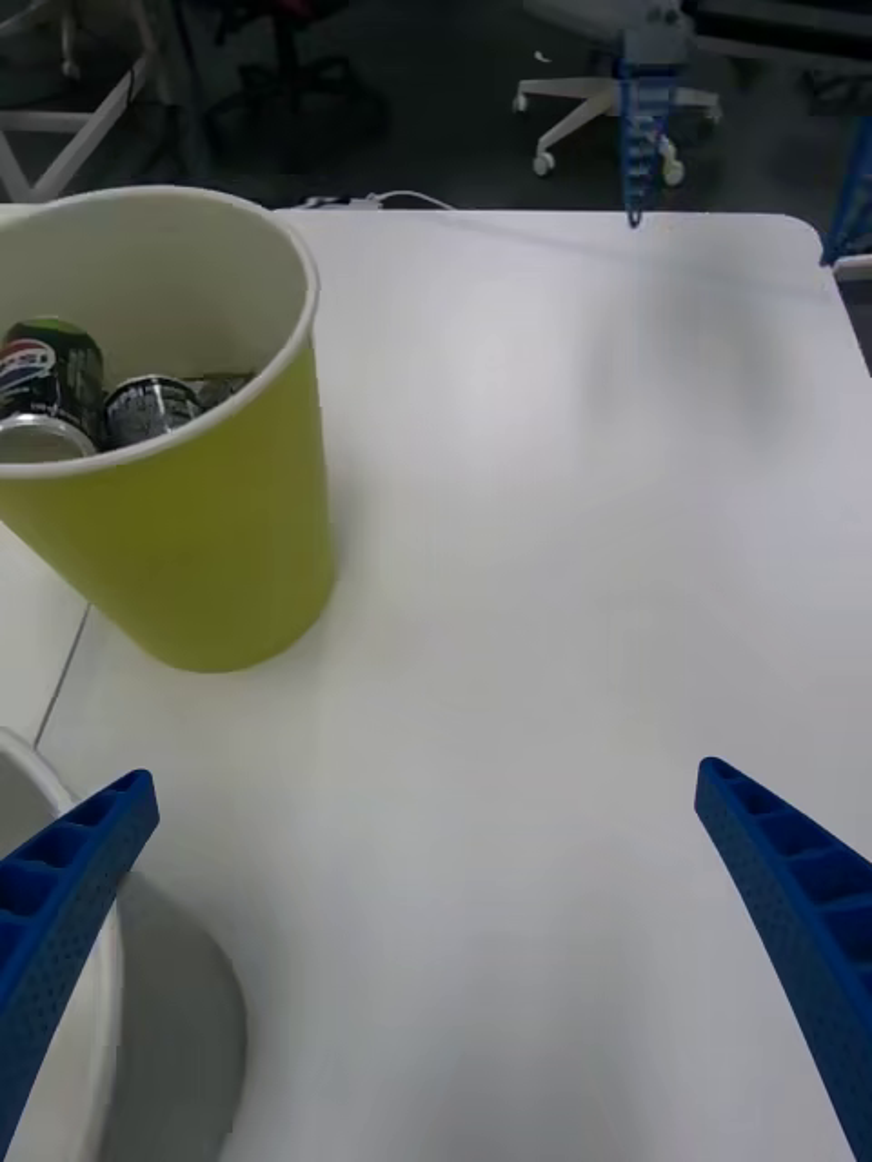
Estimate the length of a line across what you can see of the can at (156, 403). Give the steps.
True size ≈ 4.9 cm
Opposite edges: (107, 420), (193, 391)
Size in the image = √((193 - 107)² + (420 - 391)²) = 91 px
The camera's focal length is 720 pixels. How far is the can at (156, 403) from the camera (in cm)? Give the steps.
Distance = focal length × true size / size in the image = 720 × 4.9 / 91 = 38.8 cm
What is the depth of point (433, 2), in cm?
308.5
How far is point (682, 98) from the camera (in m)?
2.348
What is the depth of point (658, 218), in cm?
73.8
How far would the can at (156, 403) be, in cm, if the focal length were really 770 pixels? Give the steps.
Distance = focal length × true size / size in the image = 770 × 4.9 / 91 = 41.5 cm
